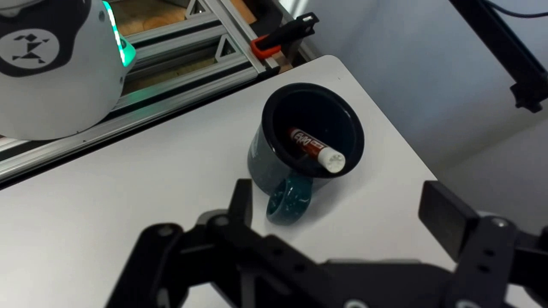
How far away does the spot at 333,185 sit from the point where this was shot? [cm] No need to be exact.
38 centimeters
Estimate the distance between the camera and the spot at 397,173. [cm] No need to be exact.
42 centimeters
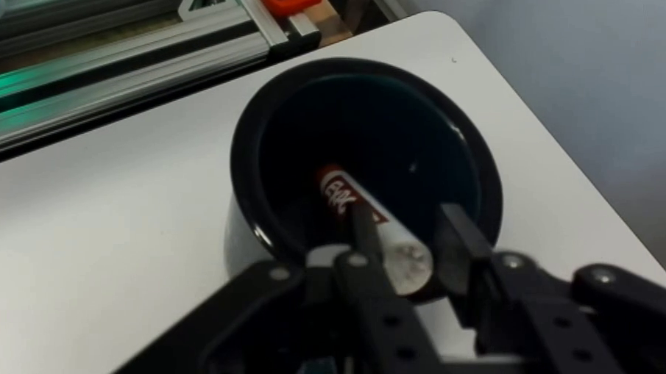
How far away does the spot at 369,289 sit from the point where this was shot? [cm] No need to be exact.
11 centimeters
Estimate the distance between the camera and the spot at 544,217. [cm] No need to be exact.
32 centimeters
